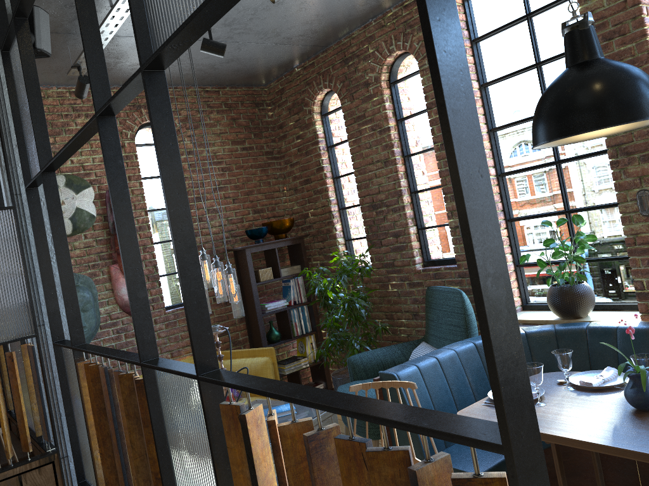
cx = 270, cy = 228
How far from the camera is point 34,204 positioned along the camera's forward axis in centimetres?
236

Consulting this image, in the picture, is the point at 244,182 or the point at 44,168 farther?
the point at 244,182

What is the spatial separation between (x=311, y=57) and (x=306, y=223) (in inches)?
64.5

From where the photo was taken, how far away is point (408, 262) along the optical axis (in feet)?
15.3

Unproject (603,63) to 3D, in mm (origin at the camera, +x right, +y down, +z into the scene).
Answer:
(1332, -663, 2242)

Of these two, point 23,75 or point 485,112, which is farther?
point 485,112

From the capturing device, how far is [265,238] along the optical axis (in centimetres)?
577

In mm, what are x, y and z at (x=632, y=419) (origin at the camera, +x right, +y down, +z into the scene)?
(1507, 799, 2330)

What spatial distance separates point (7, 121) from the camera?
3.11 m

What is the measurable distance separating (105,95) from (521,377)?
1.25 m

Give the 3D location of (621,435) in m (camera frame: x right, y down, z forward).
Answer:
(1.39, 0.82, 2.21)

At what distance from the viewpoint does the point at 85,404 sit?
6.55 ft

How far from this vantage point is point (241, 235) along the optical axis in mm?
5600

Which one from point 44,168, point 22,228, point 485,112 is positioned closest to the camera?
point 44,168

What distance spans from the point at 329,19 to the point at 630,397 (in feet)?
10.9

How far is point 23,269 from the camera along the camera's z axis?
2842mm

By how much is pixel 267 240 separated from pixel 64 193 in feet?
6.84

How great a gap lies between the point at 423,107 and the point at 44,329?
323cm

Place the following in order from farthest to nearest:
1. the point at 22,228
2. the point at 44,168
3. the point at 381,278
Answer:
1. the point at 381,278
2. the point at 22,228
3. the point at 44,168

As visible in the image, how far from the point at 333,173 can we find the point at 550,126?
321cm

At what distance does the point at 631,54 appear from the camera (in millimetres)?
3095

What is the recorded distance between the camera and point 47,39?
10.4 ft

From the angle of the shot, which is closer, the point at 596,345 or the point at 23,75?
the point at 23,75
